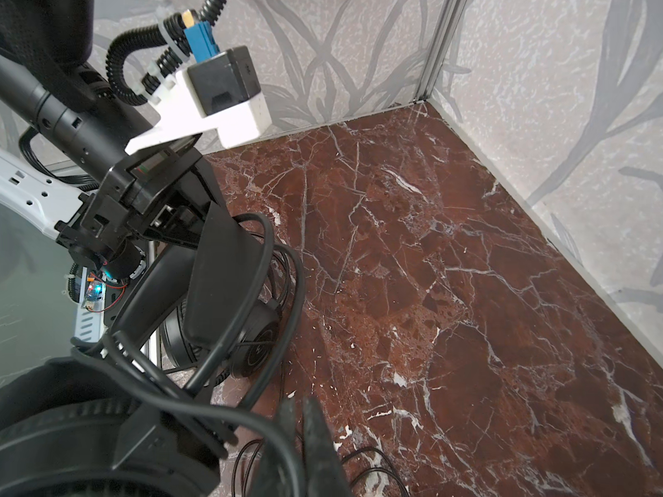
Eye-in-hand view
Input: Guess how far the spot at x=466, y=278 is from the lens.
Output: around 521 mm
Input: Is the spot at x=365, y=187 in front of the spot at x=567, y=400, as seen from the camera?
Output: nope
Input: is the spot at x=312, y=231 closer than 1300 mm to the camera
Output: yep
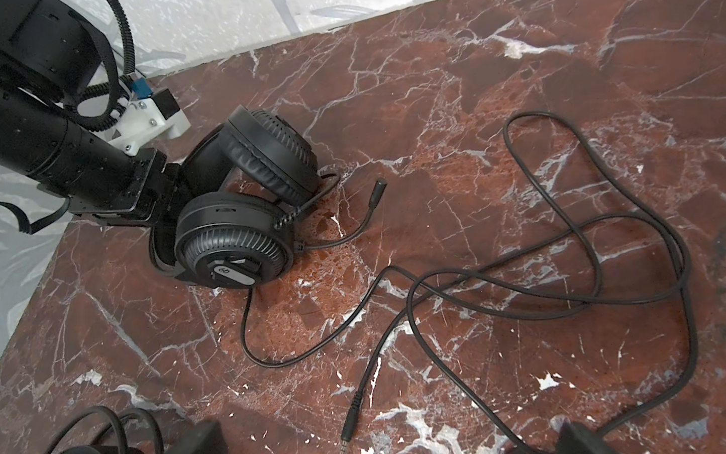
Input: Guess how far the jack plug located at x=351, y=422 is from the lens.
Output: around 256 mm
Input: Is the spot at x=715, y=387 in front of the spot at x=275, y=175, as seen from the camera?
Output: yep
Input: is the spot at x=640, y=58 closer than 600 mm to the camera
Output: yep
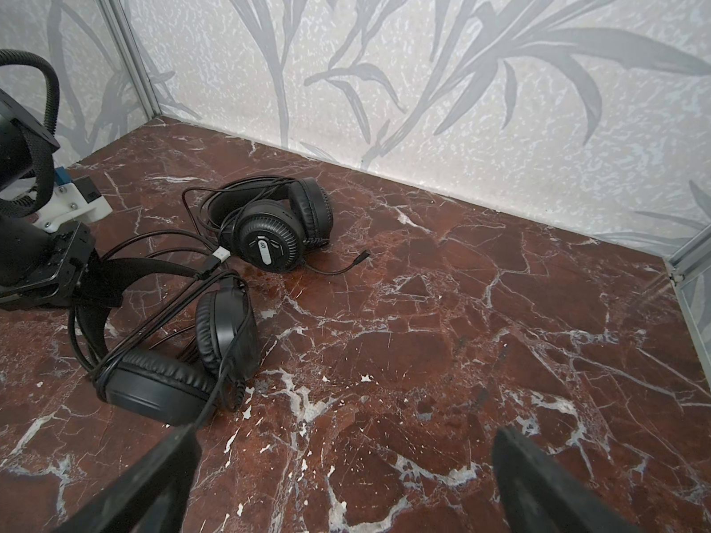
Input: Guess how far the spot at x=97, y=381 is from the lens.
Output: around 257 mm
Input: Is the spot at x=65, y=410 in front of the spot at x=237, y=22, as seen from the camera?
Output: yep
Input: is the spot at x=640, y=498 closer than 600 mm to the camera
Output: yep
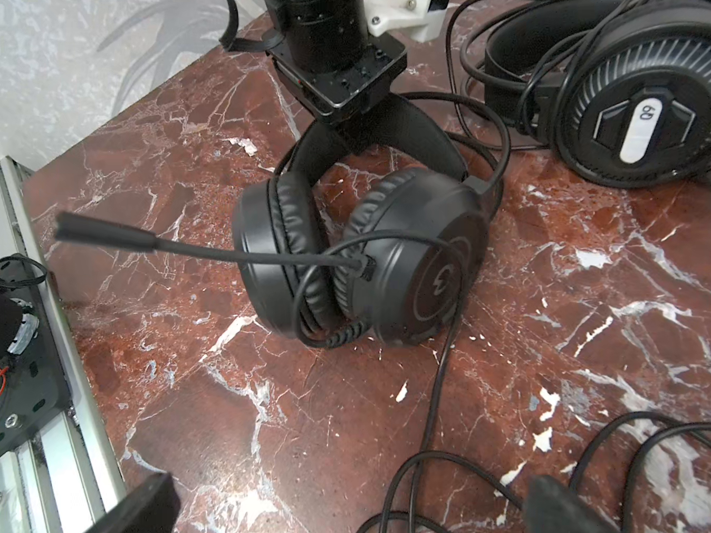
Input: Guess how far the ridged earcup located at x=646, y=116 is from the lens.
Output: around 221 mm
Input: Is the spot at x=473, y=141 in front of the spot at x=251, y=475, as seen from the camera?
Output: nope
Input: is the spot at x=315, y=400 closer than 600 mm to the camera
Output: yep
